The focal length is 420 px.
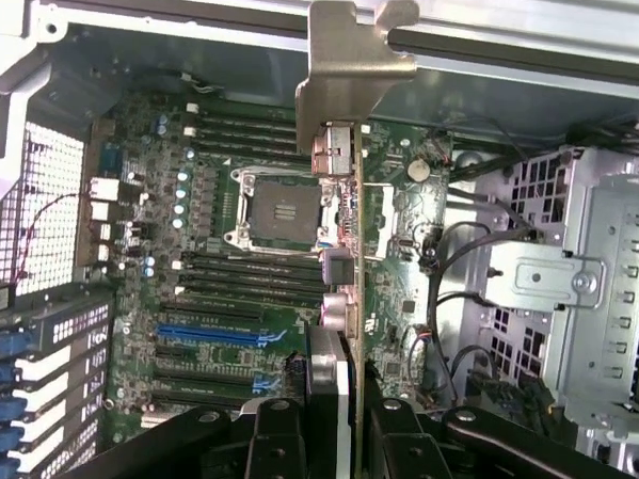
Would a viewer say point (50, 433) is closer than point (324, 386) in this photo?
No

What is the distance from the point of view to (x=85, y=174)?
0.331 metres

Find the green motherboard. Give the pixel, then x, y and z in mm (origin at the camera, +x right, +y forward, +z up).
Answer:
(214, 253), at (-92, 370, -12)

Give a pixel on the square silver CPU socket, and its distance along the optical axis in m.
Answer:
(280, 210), 0.371 m

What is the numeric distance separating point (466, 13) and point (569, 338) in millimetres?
297

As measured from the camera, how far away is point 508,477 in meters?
0.089

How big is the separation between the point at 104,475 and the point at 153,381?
0.328 m

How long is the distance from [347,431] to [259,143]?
0.966 ft

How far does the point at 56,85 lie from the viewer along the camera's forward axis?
24.5 cm

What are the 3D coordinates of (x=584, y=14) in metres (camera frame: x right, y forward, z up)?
(0.244, 0.393, 0.208)

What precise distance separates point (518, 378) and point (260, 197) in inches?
10.42

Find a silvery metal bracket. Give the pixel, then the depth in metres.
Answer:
(338, 66), 0.099 metres

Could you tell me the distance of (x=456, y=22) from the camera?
1.275 ft

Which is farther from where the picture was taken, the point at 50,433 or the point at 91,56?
the point at 50,433

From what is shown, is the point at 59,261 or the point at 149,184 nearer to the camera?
the point at 59,261

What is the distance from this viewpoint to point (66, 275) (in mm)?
321

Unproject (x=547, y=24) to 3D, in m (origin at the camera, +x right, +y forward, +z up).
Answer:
(0.211, 0.392, 0.199)

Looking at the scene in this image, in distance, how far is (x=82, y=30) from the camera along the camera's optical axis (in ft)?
0.752

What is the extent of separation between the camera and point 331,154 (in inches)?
4.94

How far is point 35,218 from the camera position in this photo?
0.838 feet
